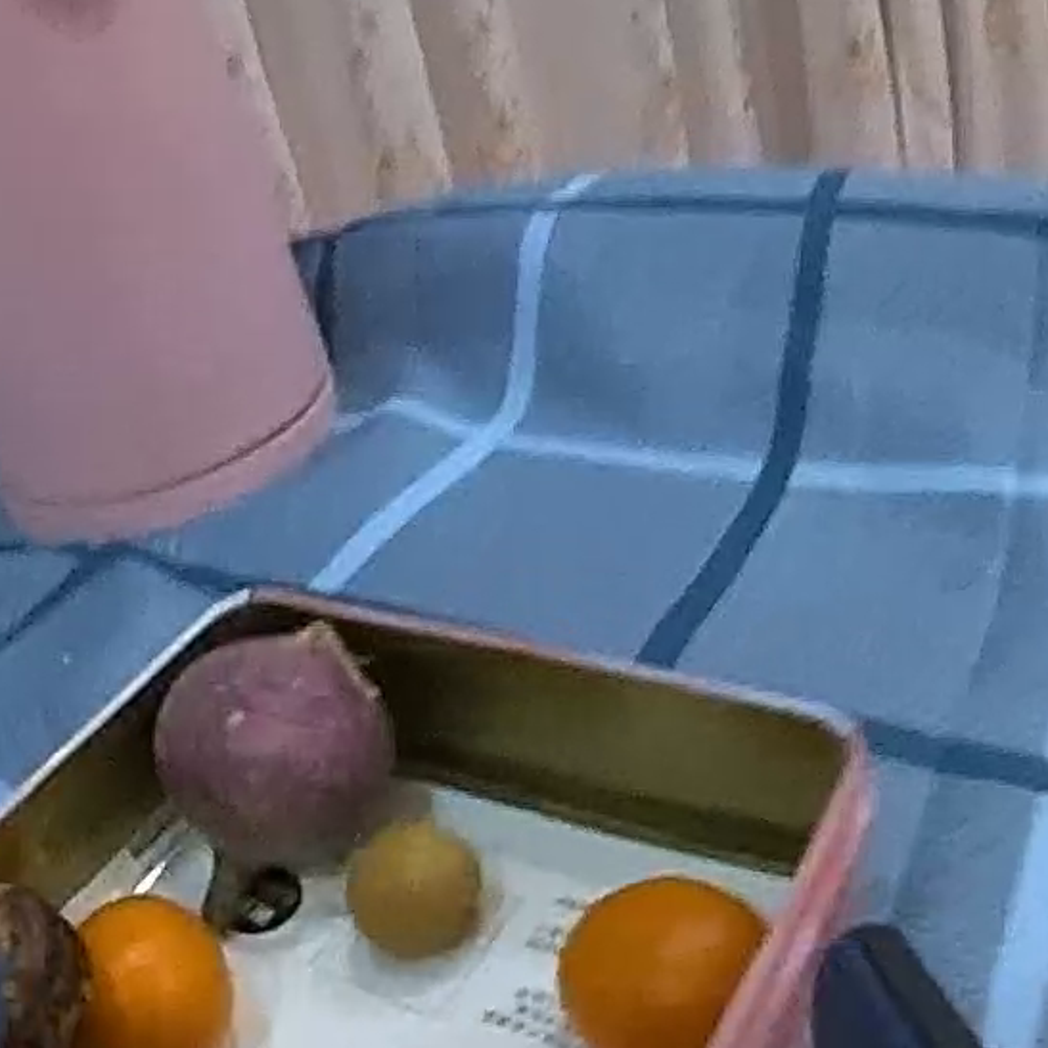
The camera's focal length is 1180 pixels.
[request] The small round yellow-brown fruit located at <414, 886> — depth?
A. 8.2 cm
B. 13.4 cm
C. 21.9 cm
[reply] C
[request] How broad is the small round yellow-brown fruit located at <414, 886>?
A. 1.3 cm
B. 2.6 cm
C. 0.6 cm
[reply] B
